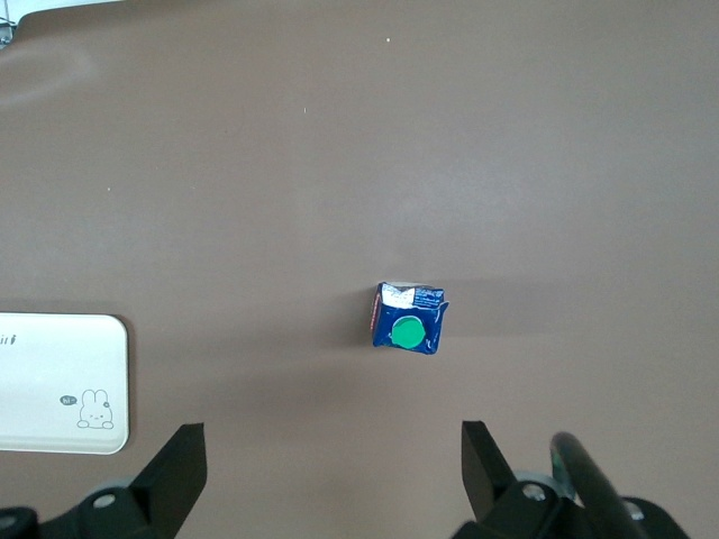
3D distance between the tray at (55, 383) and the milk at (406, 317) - 23.6 in
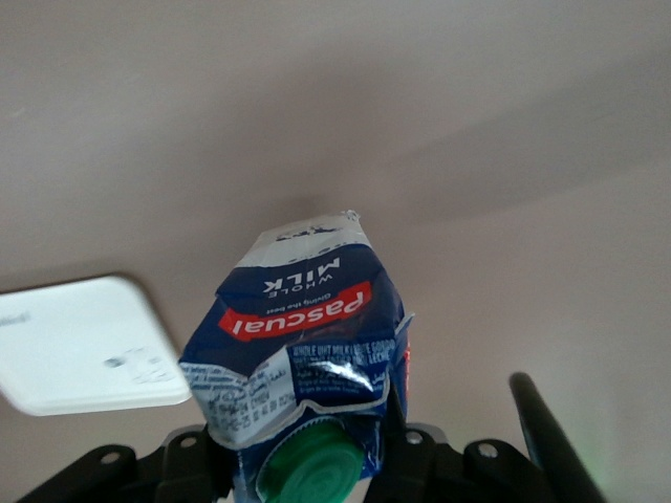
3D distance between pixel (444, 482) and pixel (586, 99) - 14.4 in
